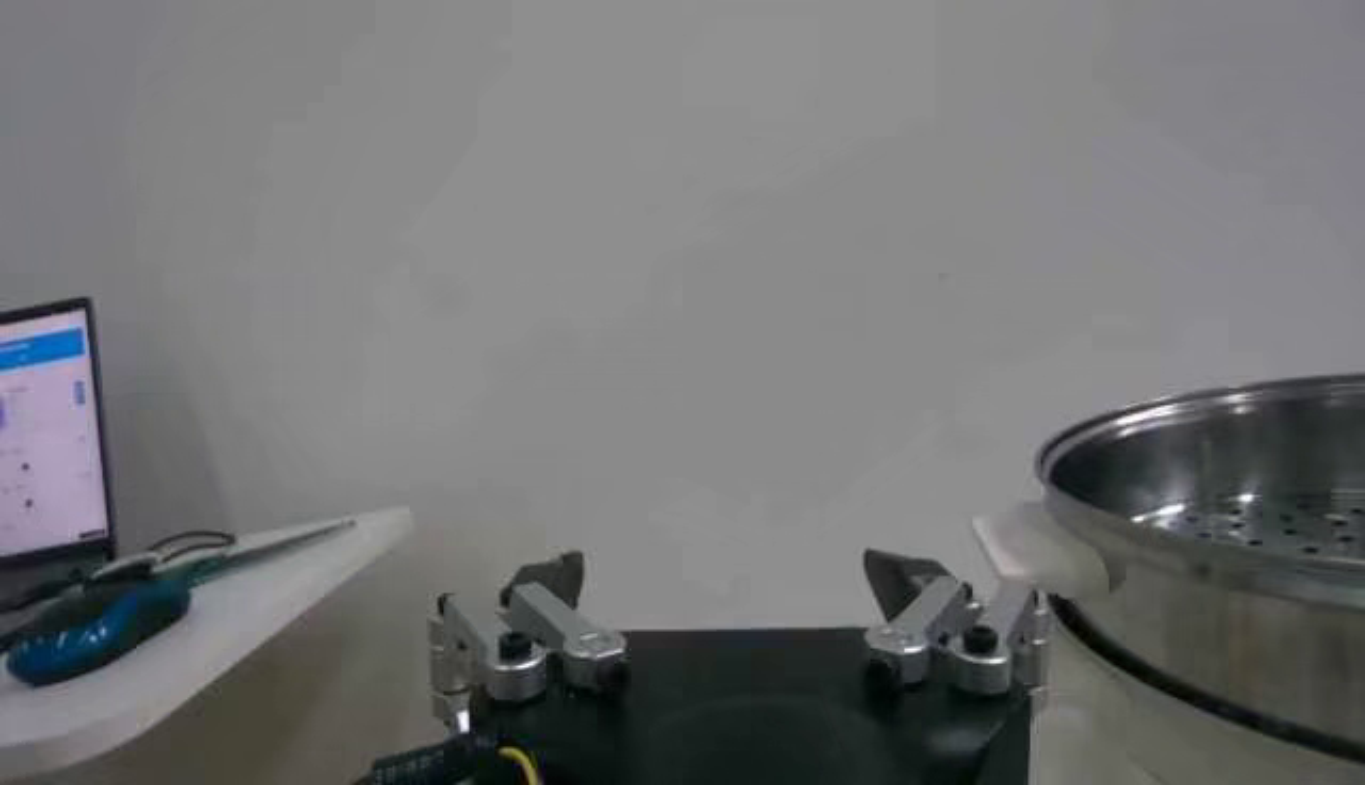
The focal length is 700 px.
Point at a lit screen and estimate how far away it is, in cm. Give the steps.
Pixel: (47, 427)
Opposite edges: (54, 316), (54, 547)
Span in the image = 547 - 316 = 231 px
Actual span ≈ 21.1 cm
Depth = focal length · actual span / span in the image = 700 · 21.1 / 231 = 63.9 cm
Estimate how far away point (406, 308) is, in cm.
66.9
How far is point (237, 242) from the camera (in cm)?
67.3
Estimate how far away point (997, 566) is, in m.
0.335
